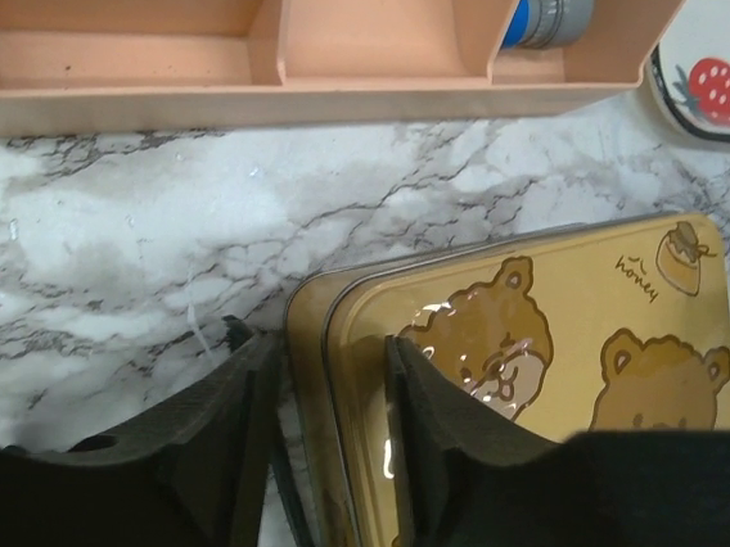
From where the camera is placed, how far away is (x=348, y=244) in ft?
0.691

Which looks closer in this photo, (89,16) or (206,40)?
(89,16)

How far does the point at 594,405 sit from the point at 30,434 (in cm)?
19.8

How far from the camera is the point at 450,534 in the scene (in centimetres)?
6.2

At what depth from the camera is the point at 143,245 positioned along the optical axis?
0.178 m

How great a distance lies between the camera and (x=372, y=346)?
14.9 cm

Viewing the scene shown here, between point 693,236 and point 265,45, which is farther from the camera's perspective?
point 693,236

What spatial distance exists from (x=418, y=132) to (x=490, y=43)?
50mm

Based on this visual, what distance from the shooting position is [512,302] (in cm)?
17.0

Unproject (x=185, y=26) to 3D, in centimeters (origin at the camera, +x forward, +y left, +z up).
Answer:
(16.4, 5.9, 8.1)

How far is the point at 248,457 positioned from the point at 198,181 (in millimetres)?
116

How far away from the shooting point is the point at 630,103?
0.279m

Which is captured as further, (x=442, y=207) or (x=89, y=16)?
(x=442, y=207)

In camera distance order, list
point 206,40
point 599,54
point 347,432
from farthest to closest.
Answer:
point 599,54
point 206,40
point 347,432

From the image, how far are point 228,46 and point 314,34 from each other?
1.21 inches

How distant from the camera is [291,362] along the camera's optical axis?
0.189m

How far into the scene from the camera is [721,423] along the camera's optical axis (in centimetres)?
22.1

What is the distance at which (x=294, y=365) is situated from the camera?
7.27 inches

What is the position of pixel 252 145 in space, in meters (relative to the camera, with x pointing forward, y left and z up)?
(0.193, 0.043, 0.049)

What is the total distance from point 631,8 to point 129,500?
0.254 meters

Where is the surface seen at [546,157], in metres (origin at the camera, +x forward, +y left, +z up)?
(0.255, -0.091, 0.058)

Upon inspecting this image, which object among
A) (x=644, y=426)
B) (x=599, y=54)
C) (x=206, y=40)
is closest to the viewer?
(x=206, y=40)

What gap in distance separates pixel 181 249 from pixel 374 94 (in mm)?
88
